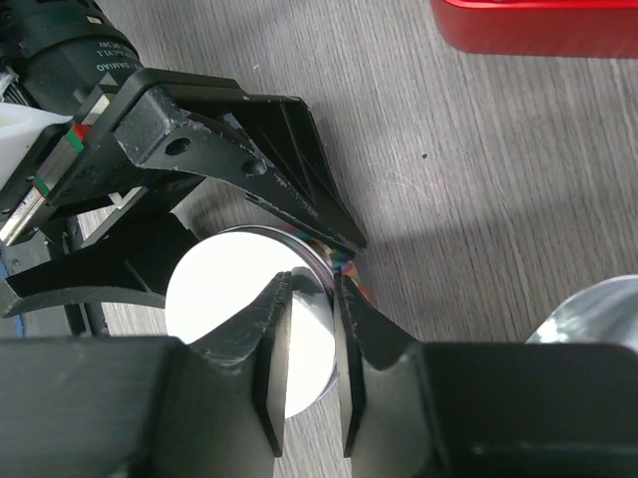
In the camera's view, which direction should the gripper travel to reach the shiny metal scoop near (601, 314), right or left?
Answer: Right
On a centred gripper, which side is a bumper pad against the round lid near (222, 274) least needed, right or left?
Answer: Right
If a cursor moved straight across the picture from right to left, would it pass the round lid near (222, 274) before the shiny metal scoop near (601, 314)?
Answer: No
